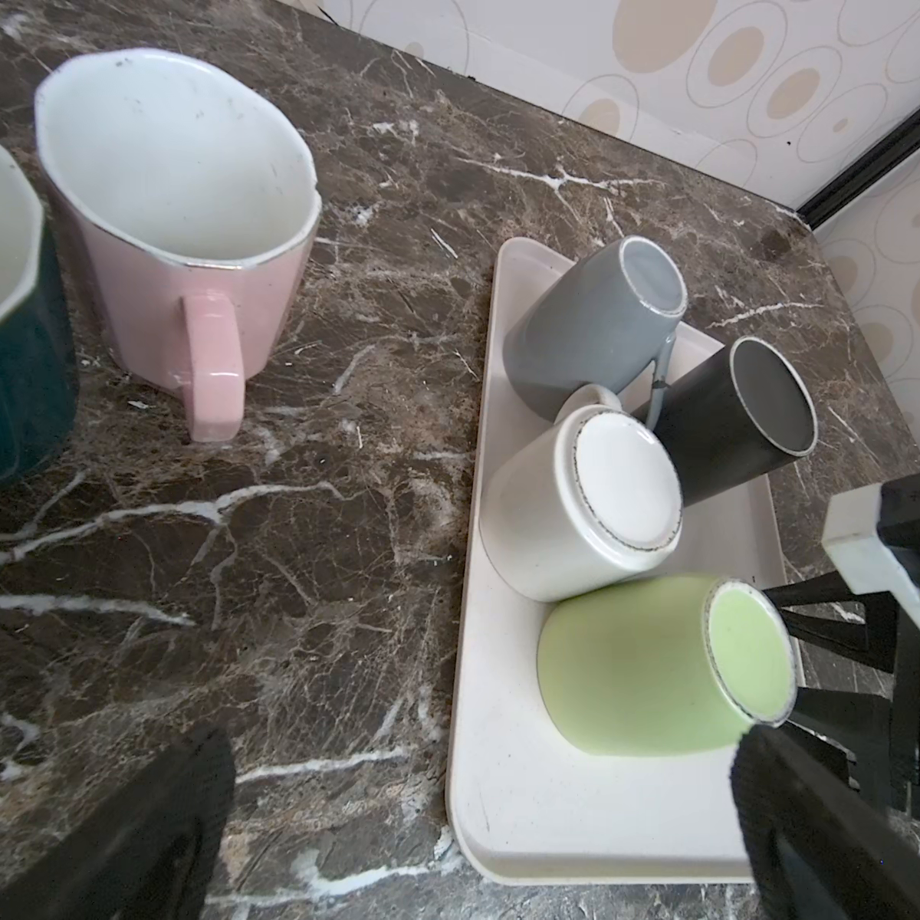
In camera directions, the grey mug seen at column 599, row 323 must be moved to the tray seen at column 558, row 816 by 1.1 in to the left, 9.5 in down and 1.4 in back.
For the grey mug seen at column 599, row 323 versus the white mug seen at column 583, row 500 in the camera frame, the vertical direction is up.
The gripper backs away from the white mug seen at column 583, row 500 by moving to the left.
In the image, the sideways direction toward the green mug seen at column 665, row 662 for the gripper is right.
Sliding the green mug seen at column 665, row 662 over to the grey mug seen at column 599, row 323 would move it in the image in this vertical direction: up.
